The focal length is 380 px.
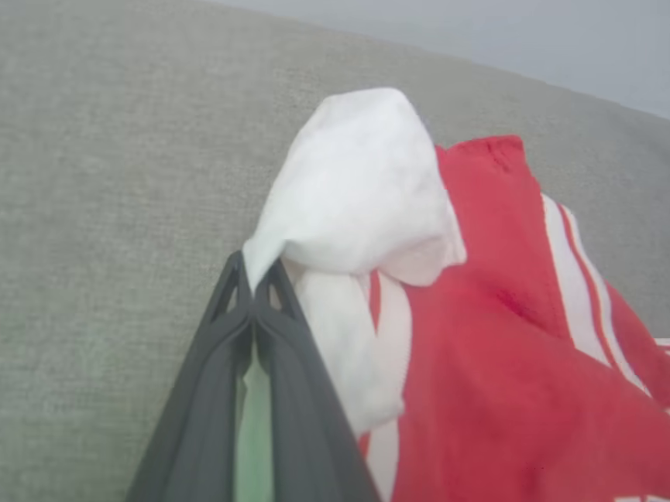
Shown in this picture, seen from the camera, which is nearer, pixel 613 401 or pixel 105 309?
pixel 105 309

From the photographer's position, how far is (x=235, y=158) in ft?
0.621

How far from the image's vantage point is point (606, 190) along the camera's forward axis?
293 millimetres

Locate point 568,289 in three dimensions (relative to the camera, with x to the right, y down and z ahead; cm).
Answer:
(11.6, 1.9, 21.0)

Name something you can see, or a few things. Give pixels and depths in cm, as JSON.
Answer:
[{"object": "garment", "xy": [475, 353], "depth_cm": 16.8}]

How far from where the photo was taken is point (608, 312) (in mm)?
213

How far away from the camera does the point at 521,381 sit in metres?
0.165

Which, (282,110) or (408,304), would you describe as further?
(282,110)

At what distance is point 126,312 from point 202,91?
140 millimetres

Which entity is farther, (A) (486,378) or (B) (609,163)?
(B) (609,163)

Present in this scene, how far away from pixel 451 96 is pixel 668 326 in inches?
7.80

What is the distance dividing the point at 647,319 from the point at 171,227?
0.257 meters

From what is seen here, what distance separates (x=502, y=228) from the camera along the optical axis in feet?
0.702

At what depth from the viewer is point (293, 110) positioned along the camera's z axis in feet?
0.740

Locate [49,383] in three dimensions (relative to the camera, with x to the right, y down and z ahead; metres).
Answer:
(-0.096, 0.045, 0.114)

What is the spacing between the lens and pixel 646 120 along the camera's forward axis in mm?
415

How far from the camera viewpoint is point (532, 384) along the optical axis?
16.5 cm
